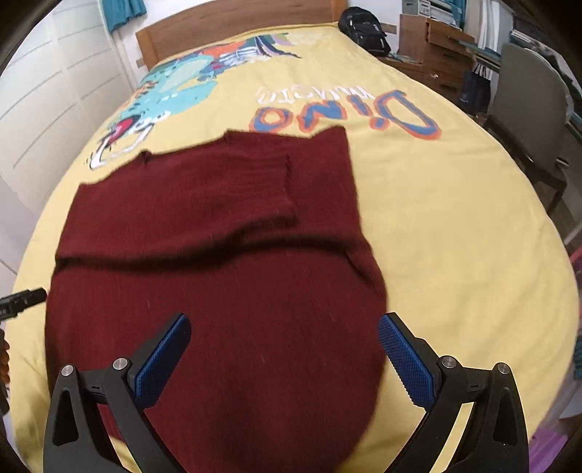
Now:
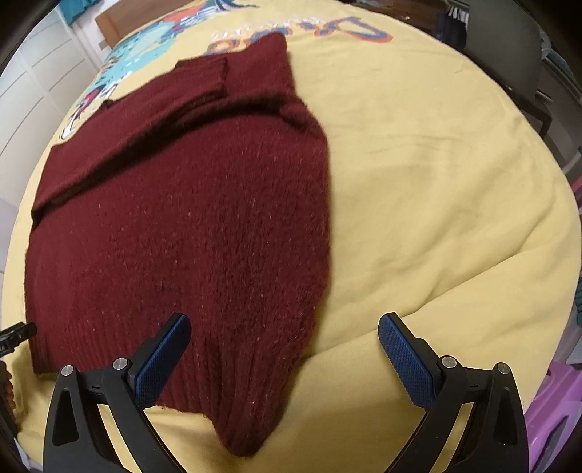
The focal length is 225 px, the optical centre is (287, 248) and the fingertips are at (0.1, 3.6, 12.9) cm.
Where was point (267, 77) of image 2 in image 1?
[338, 208]
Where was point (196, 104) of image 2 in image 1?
[262, 225]
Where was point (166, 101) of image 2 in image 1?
[224, 203]
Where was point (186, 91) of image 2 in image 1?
[248, 199]
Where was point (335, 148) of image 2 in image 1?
[392, 305]
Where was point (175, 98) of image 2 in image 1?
[235, 206]
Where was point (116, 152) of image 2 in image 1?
[169, 256]
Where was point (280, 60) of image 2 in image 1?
[348, 180]
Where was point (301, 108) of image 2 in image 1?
[368, 256]
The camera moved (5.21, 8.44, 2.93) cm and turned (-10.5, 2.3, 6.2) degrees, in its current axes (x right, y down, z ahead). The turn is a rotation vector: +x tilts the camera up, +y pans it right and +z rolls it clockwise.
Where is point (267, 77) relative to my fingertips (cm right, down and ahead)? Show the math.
In image 1: (338, 208)
Lens distortion: too large to triangulate
Estimated depth ~ 17.9 cm
Right of the camera ~ -2.0 cm
Down from the camera ~ -17.4 cm
From the fingertips = (right, down, depth) - fingertips = (-2.0, -17.4, 17.9) - (0.1, 3.6, 12.9) = (-2.1, -21.0, 5.0) cm
Between the fingers? no
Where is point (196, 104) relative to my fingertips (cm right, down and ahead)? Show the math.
In image 1: (262, 225)
Lens distortion: too large to triangulate
Estimated depth ~ 17.2 cm
Right of the camera ~ -8.8 cm
Down from the camera ~ -14.0 cm
From the fingertips = (right, down, depth) - fingertips = (-8.8, -14.0, 17.2) - (0.1, 3.6, 12.9) = (-8.9, -17.6, 4.3) cm
Between the fingers? no
